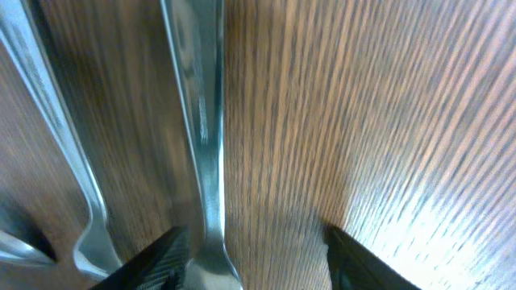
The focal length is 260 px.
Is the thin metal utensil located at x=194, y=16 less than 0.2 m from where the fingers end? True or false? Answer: True
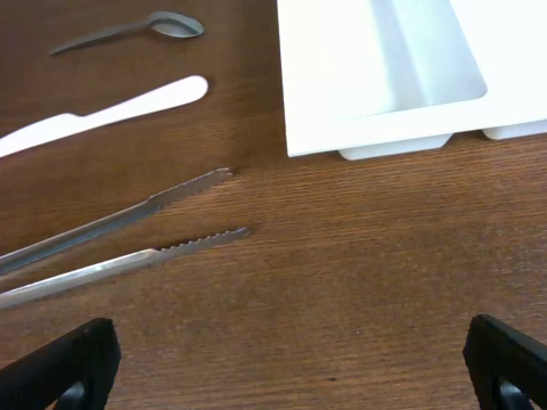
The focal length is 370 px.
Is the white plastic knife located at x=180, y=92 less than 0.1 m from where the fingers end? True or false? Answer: False
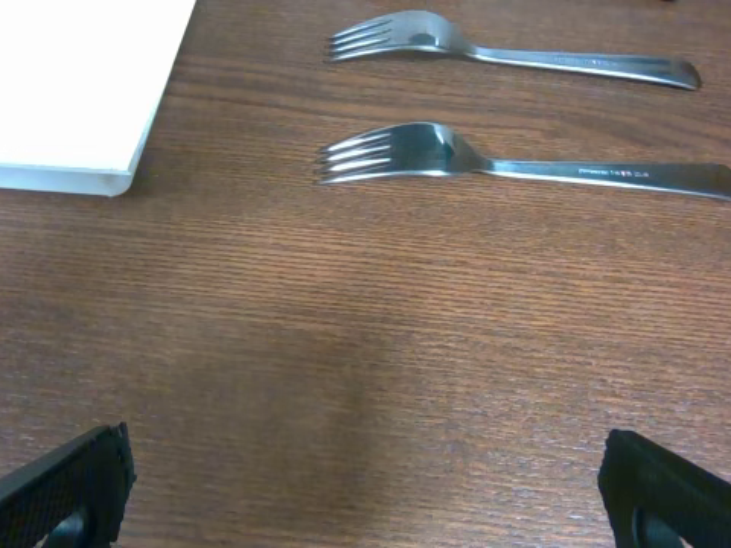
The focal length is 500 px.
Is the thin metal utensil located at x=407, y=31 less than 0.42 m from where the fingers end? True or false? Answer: True
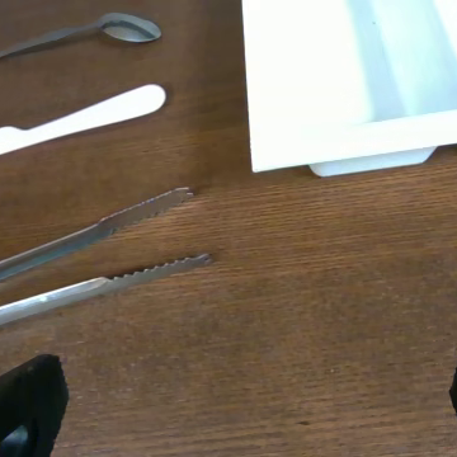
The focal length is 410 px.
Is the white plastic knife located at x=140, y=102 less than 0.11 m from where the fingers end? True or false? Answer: False
